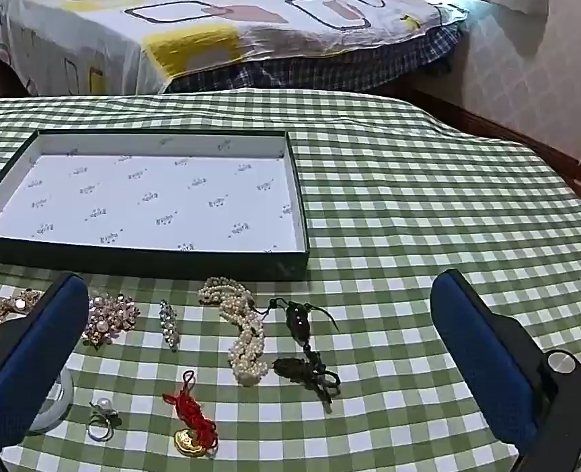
Prompt: Next, the distance between the surface at x=369, y=418 and the surface at x=444, y=366. [cm] Number only.
Response: 7.7

Prompt: What's the depth of the surface at x=369, y=418 in this frame? [cm] Number only.
Response: 26.8

Prompt: what is distance of the surface at x=176, y=428 to the camera
[cm] Number only.
Response: 24.9

